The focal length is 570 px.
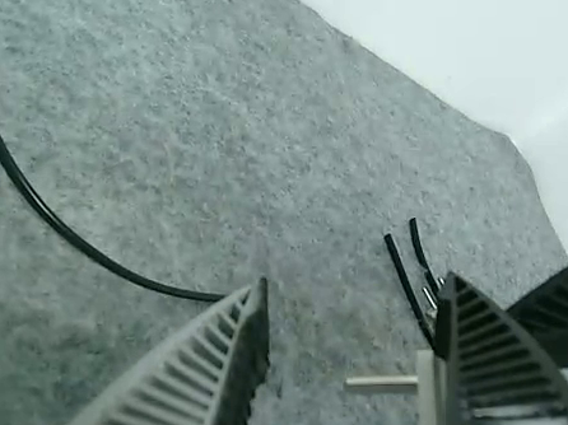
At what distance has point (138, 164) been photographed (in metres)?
0.211

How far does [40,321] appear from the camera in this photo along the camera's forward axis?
171 millimetres

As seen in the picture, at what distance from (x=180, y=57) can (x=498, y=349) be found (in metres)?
0.195

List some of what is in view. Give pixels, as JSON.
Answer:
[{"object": "held plug", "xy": [424, 407]}]

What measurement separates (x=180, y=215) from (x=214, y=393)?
0.124 metres

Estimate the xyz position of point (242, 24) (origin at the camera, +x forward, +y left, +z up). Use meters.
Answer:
(0.295, 0.021, 0.096)

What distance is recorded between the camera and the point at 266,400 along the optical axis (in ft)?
0.656

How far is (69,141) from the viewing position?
0.198 metres

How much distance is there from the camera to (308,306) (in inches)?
9.08

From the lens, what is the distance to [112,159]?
205 millimetres

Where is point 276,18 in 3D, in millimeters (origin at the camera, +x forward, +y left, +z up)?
(322, 4, 109)

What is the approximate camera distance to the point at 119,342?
0.591 feet

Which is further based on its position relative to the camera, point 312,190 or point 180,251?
point 312,190

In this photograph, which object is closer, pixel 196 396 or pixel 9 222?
pixel 196 396

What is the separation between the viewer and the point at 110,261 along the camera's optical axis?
189mm

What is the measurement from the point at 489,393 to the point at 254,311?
0.049m

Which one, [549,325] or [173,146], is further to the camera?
[173,146]

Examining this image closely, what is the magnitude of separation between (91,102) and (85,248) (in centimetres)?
5.7
